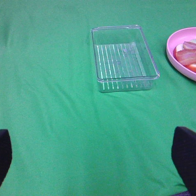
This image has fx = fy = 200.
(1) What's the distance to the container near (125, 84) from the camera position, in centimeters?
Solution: Approx. 46 centimeters.
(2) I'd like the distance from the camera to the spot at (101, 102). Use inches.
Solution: Approx. 17 inches.
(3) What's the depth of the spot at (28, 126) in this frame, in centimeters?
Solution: Approx. 40 centimeters.
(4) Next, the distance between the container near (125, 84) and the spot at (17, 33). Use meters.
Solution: Approx. 0.36 meters.
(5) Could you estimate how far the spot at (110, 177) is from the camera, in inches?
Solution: Approx. 14 inches.
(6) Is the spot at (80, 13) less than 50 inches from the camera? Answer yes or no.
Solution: Yes.
